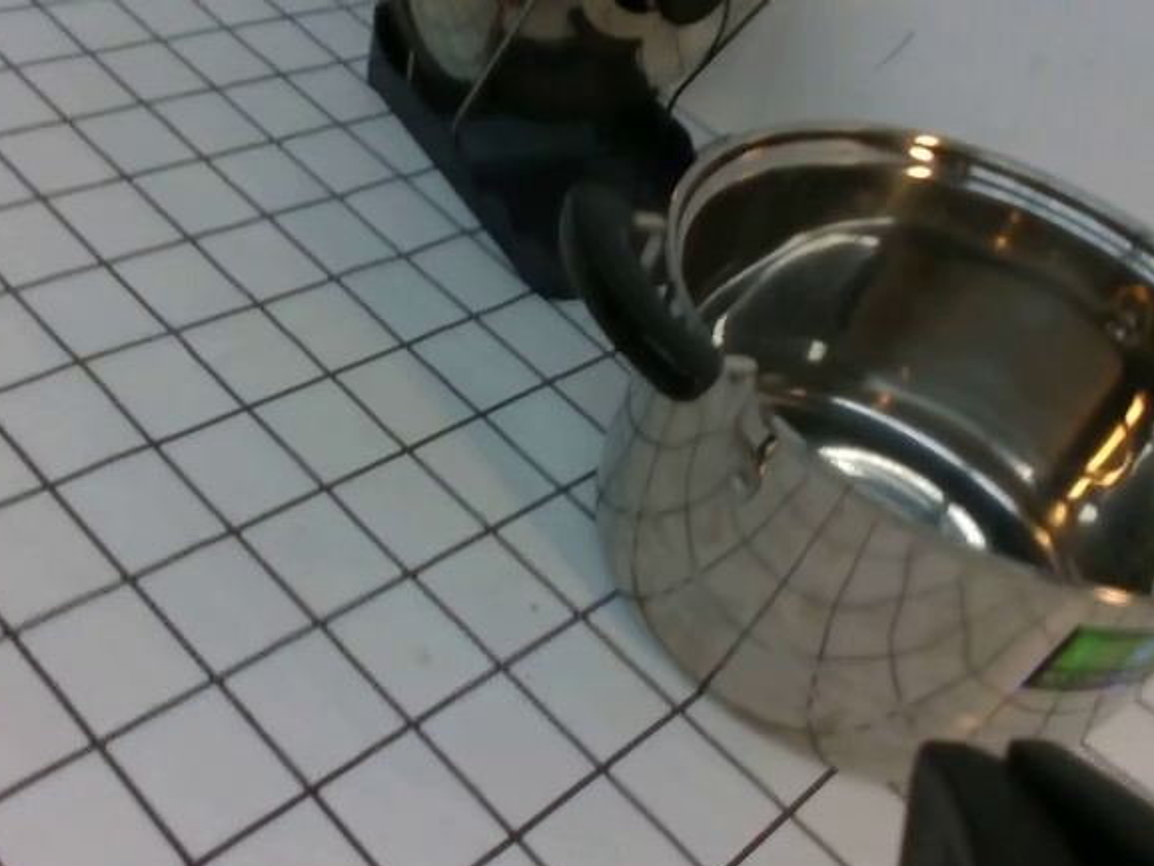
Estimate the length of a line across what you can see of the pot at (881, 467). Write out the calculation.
Real span ≈ 23.1 cm
Opposite edges: (859, 128), (859, 771)
Span in pixels = 771 - 128 = 643 px
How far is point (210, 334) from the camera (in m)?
0.491
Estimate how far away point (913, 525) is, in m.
0.329
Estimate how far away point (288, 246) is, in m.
0.540
